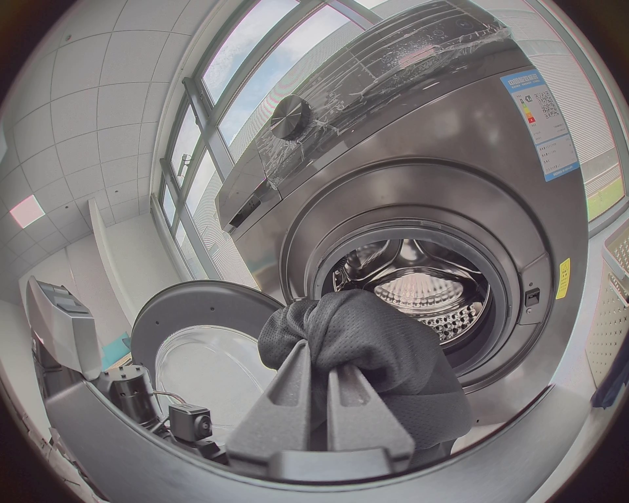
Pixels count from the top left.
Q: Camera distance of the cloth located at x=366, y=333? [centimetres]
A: 7.0 cm.
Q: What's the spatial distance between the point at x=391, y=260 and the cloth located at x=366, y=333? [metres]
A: 0.479 m.
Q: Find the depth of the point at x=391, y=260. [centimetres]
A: 49.9 cm.
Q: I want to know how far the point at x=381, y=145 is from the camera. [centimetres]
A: 15.7 cm.
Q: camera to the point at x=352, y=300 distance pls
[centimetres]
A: 8.6 cm.
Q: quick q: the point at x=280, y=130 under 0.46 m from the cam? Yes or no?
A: Yes.
